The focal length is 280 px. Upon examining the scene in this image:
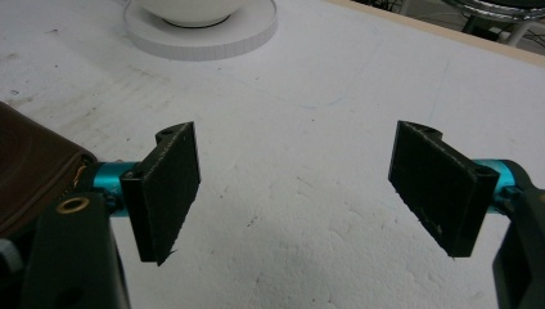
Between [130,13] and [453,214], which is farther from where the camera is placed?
[130,13]

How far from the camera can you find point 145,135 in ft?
0.663

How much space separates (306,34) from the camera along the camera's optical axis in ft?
0.998

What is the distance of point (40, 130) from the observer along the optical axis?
169 millimetres

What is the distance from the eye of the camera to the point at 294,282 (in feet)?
0.467

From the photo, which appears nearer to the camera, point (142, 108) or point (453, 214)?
point (453, 214)

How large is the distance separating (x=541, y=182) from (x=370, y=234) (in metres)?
0.133

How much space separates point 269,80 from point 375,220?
0.149 meters

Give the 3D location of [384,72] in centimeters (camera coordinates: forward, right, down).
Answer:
(26.4, 10.7, -7.7)

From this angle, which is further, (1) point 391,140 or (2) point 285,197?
(1) point 391,140

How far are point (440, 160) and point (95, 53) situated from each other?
0.304m

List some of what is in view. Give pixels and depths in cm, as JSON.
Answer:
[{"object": "brown pouch", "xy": [30, 170], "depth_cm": 14.7}]

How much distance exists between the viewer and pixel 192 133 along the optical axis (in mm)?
112

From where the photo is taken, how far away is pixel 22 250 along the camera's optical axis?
62 millimetres

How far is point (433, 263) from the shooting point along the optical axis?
15.1 cm

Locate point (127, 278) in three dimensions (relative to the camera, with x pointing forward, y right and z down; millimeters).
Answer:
(140, -73, 63)

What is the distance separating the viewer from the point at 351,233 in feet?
0.526

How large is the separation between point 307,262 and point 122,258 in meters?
0.098
